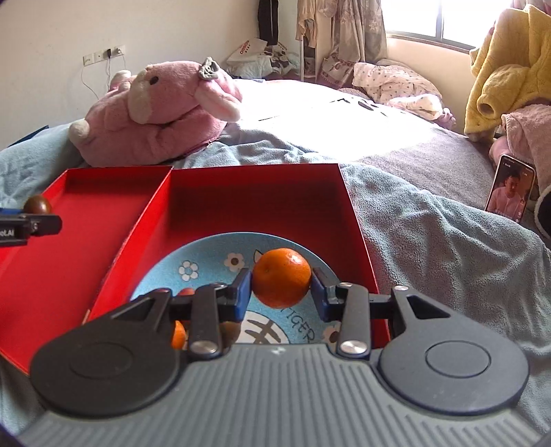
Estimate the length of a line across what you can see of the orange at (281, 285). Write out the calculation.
True size ≈ 3.3 cm
Endpoints: (281, 248), (281, 308)
Size in the image = 308 - 248 = 60 px
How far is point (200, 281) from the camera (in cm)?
25.6
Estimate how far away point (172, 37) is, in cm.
161.1
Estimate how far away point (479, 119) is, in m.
0.645
